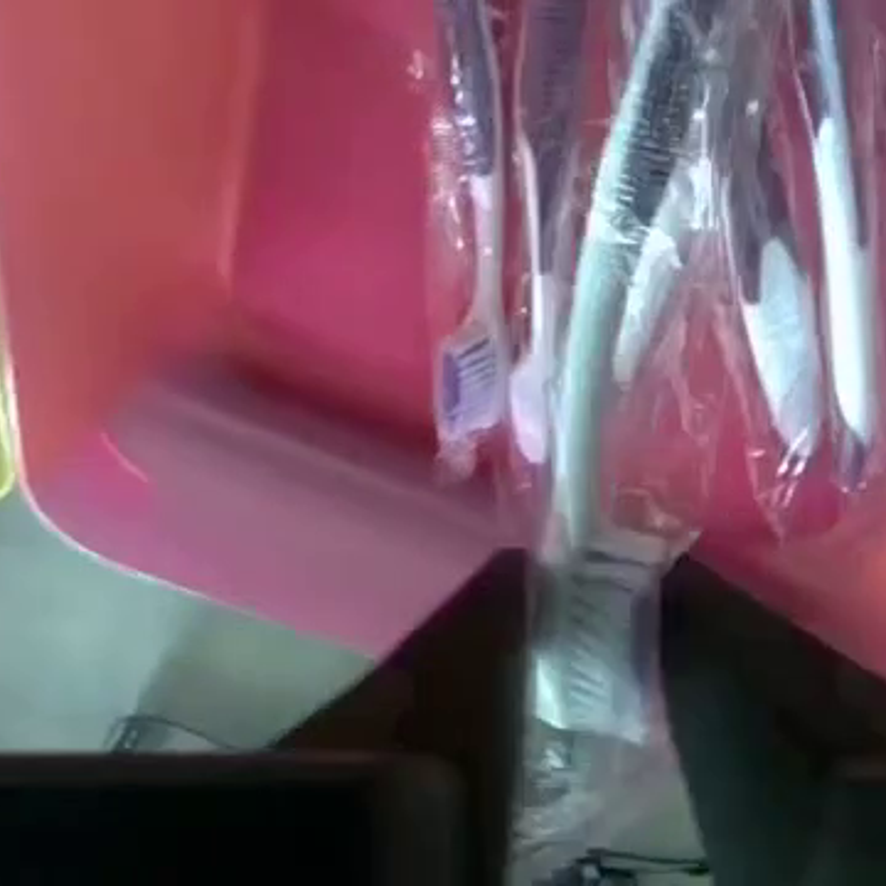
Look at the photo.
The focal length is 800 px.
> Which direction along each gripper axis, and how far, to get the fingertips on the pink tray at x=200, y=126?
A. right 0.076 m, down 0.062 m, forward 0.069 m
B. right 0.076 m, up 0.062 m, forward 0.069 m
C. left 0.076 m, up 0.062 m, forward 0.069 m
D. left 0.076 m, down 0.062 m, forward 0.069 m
C.
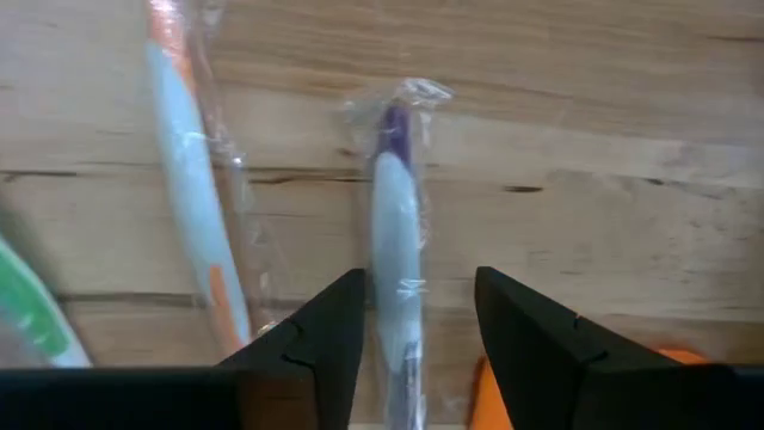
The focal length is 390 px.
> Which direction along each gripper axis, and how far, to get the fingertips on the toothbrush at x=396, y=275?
Left 0.009 m, up 0.004 m, back 0.005 m
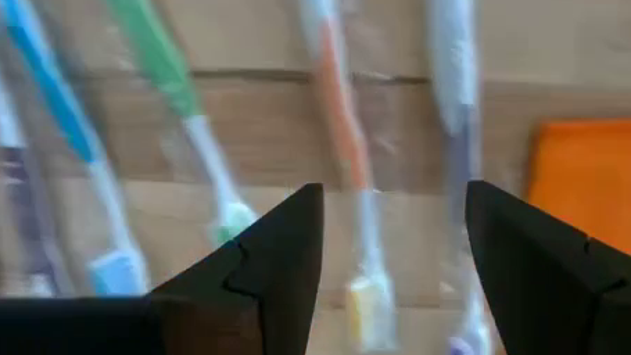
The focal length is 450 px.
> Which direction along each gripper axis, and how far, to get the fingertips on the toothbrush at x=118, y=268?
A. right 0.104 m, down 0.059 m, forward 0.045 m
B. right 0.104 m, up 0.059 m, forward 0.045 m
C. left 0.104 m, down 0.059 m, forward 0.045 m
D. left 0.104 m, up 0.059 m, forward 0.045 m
C.
